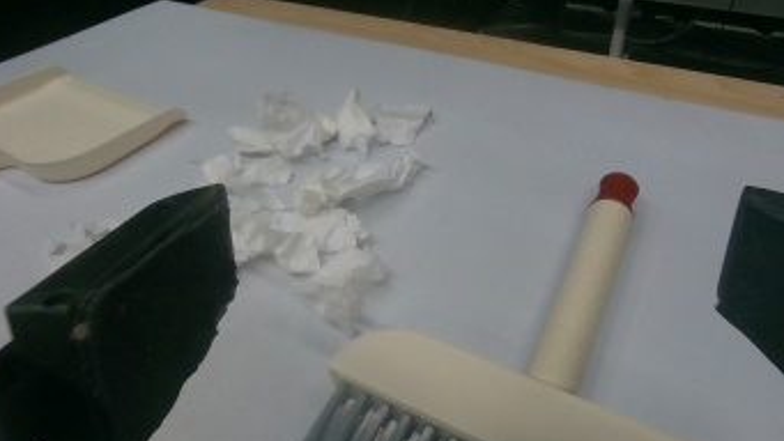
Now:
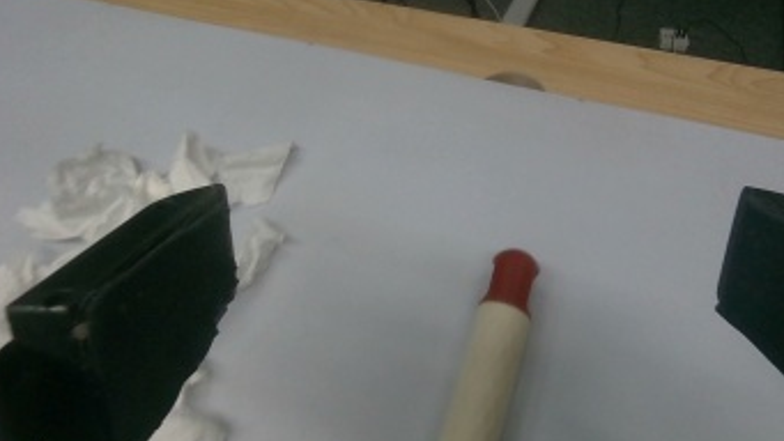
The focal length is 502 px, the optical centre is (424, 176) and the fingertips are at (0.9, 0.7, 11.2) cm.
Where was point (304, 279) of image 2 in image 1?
[443, 189]
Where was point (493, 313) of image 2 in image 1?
[604, 206]
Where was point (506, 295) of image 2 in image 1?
[615, 196]
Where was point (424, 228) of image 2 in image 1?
[539, 166]
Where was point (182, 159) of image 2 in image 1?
[350, 105]
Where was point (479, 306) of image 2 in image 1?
[590, 205]
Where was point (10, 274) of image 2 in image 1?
[228, 161]
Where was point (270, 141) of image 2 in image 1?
[414, 102]
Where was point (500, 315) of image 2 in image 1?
[610, 207]
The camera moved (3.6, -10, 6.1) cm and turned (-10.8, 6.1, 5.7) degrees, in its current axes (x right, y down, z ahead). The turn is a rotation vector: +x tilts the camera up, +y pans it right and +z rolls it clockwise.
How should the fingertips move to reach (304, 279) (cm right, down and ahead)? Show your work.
Match in image 1: (443, 189)
Lens distortion: small
With the camera's turn undone = (443, 189) rotated by (10.8, -6.1, -5.7) degrees = (386, 94)
Shift in y = 94 − 279 = -185 px
Pixels from centre = 94 − 176 = -82 px
Depth = (focal length × move down − pixels from centre × move ahead) / shift = (502 × (-10) − (-82) × 6.1) / (-185) = (-5020 − (-500.2)) / (-185) = -4519.8 / (-185) = 24.4 cm
Right of the camera = (x − centre x) × depth / focal length = (304 − 424) × 24.4 / 502 = -5.8 cm
Down from the camera = (y − centre y) × depth / focal length = (279 − 176) × 24.4 / 502 = 5.0 cm
Offset = (right, down, depth) − fingertips = (-5.8, 5.0, 24.4) − (0.9, 0.7, 11.2) = (-6.7, 4.3, 13.2) cm
Between the fingers? no
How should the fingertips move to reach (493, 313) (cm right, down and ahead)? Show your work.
Match in image 1: (604, 206)
Lens distortion: small
With the camera's turn undone = (604, 206) rotated by (10.8, -6.1, -5.7) degrees = (544, 96)
Shift in y = 96 − 313 = -217 px
Pixels from centre = 96 − 176 = -80 px
Depth = (focal length × move down − pixels from centre × move ahead) / shift = (502 × (-10) − (-80) × 6.1) / (-217) = (-5020 − (-488)) / (-217) = -4532 / (-217) = 20.9 cm
Right of the camera = (x − centre x) × depth / focal length = (493 − 424) × 20.9 / 502 = 2.9 cm
Down from the camera = (y − centre y) × depth / focal length = (313 − 176) × 20.9 / 502 = 5.7 cm
Offset = (right, down, depth) − fingertips = (2.9, 5.7, 20.9) − (0.9, 0.7, 11.2) = (2.0, 5.0, 9.7) cm
Between the fingers? no
